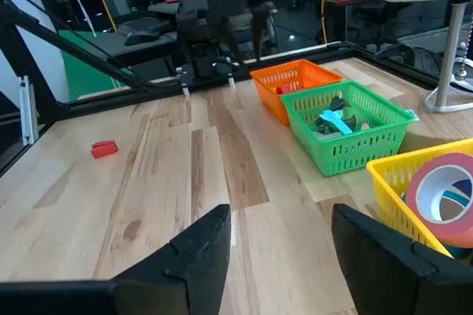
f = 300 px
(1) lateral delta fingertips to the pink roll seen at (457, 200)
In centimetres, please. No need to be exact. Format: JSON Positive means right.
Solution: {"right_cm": 15}
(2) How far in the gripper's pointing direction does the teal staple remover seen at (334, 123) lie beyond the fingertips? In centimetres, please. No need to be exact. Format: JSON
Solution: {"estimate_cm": 27}
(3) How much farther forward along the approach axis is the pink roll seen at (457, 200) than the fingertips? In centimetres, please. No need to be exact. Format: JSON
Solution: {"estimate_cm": 11}
